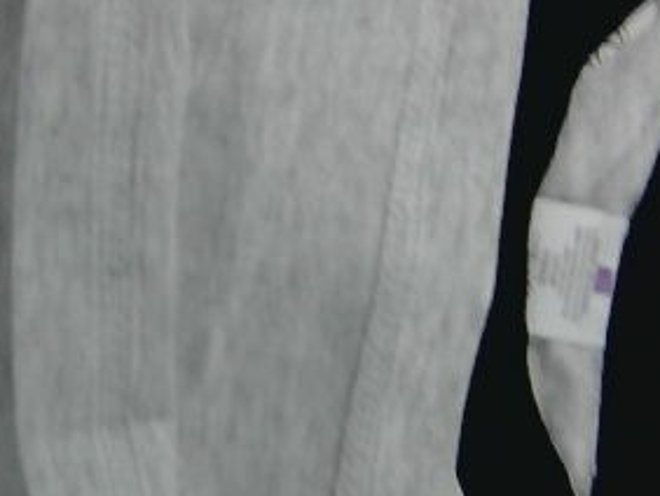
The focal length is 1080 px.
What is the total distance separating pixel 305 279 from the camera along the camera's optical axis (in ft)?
0.655

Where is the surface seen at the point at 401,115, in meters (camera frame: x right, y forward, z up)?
(0.013, 0.207, 0.025)

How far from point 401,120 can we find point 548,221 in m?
0.036

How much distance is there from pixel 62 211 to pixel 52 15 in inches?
1.35

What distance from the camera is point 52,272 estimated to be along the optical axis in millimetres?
183

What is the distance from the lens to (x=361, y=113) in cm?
20.4

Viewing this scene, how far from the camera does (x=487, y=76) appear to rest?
0.694 ft

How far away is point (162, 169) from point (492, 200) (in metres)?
0.064

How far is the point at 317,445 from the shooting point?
0.201 meters

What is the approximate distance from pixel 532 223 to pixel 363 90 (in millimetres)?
42

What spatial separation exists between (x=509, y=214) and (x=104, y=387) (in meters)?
0.083

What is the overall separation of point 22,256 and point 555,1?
0.113m

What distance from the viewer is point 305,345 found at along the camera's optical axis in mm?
200

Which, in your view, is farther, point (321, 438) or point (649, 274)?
point (649, 274)

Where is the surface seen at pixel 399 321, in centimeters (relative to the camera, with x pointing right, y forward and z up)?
(1.3, 20.6, -1.4)

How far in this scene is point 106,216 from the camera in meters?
0.186

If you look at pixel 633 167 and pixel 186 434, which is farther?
pixel 633 167

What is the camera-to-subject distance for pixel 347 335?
0.664ft

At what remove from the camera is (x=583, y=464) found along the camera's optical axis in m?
0.220

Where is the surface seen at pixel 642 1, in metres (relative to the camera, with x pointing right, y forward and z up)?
(0.061, 0.223, 0.049)
